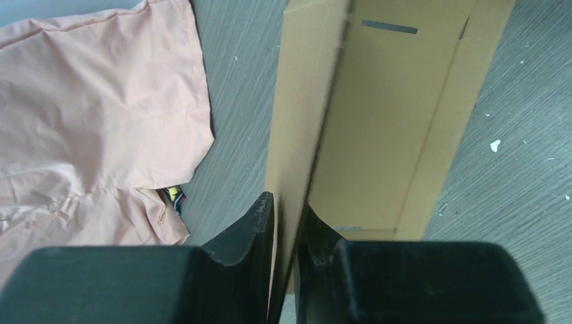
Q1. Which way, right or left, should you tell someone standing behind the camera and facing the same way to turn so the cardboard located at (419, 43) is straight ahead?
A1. Right

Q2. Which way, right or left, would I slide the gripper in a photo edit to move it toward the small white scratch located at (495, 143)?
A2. Right

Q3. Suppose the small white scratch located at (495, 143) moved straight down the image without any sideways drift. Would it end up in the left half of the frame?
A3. No

